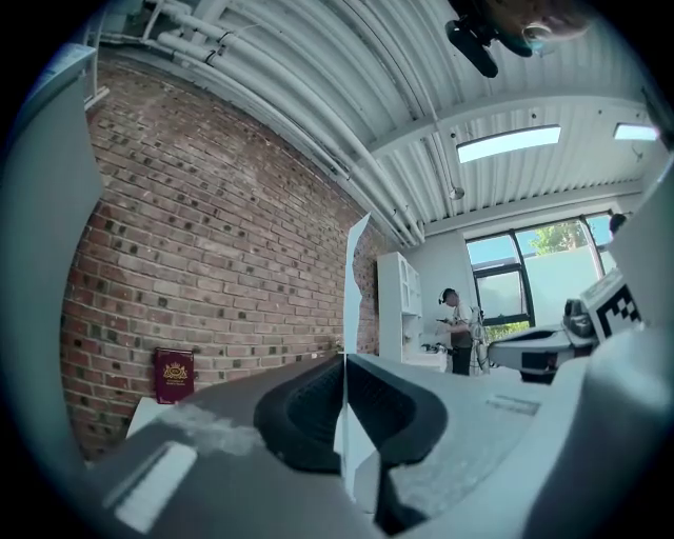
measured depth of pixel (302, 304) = 0.98 m
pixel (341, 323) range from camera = 1.22 m
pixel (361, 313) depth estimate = 1.46 m
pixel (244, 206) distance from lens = 0.77 m
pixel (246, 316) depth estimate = 0.70 m
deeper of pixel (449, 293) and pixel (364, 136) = Pixel (449, 293)
